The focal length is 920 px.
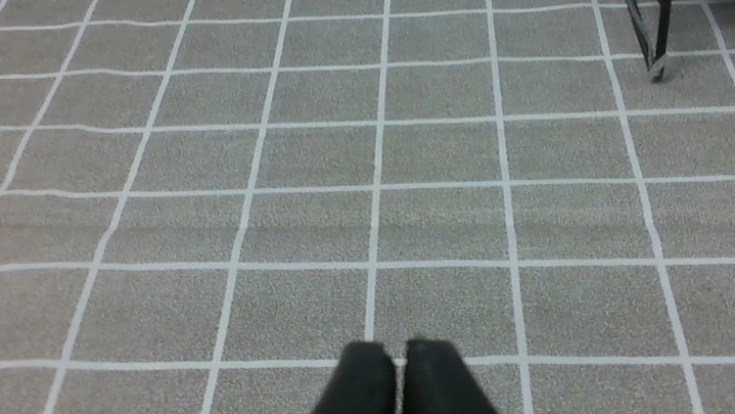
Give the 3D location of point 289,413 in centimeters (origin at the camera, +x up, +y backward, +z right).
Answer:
(-6.1, -27.4, -2.3)

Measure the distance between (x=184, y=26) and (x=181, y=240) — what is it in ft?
0.470

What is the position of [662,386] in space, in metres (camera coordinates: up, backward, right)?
(-0.053, -0.272, 0.086)

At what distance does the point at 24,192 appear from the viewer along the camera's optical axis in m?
0.353

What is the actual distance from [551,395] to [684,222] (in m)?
0.088

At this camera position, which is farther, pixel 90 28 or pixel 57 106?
pixel 90 28

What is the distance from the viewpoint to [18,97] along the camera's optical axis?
1.313 ft

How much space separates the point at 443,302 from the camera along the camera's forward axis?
30.0 centimetres

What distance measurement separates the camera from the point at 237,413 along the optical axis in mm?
275

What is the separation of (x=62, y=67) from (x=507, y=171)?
20.7 centimetres

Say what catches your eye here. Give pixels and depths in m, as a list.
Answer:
- grey checked tablecloth (128, 159): 0.364 m

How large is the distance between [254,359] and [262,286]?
3.0cm

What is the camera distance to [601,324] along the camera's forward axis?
29.0cm

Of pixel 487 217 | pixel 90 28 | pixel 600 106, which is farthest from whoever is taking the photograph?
pixel 90 28

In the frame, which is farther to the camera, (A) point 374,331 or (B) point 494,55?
(B) point 494,55

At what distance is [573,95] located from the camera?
1.225ft

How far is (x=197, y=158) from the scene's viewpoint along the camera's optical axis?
1.187ft

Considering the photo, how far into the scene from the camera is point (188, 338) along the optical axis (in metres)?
0.297
